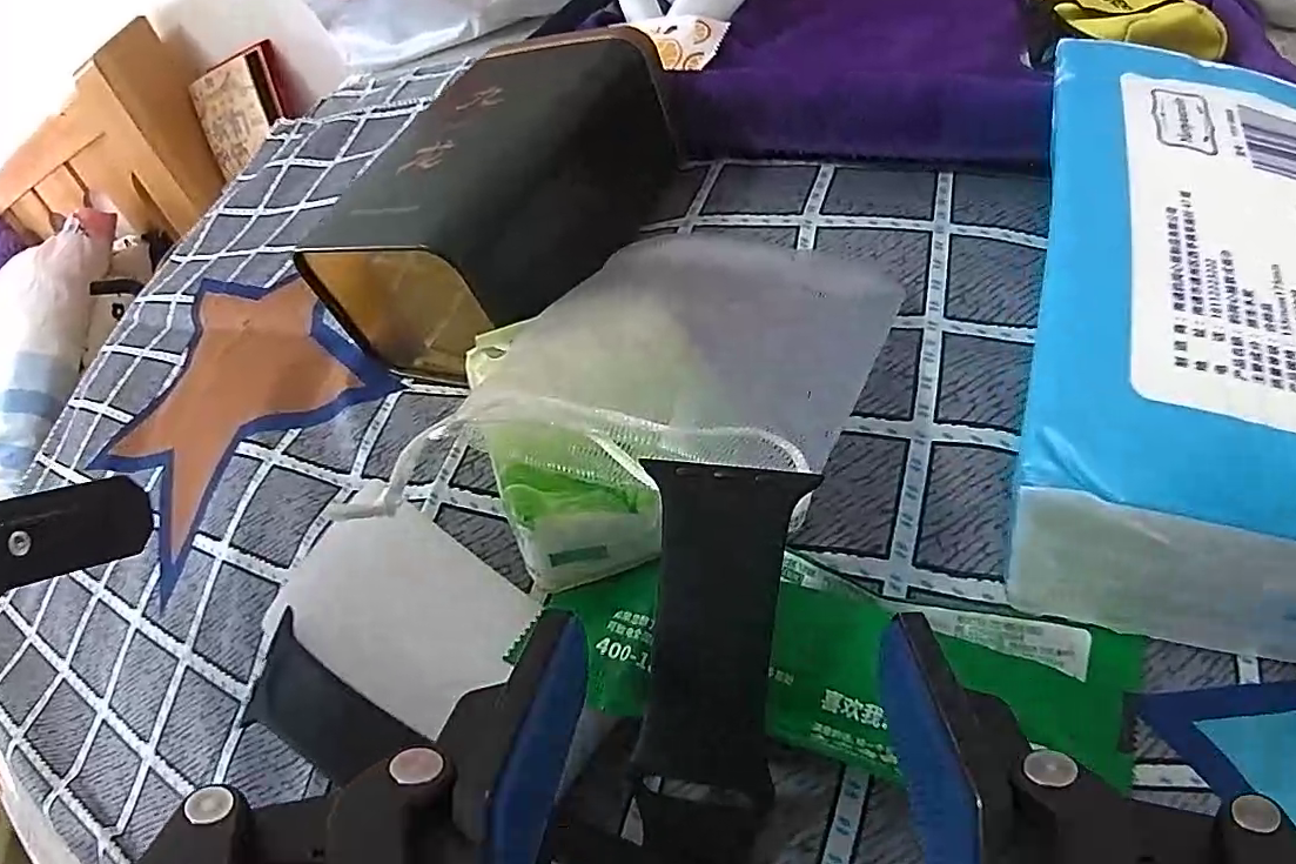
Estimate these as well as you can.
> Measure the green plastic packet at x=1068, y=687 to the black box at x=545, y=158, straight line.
Approximately 0.188 metres.
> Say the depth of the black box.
About 0.190 metres.
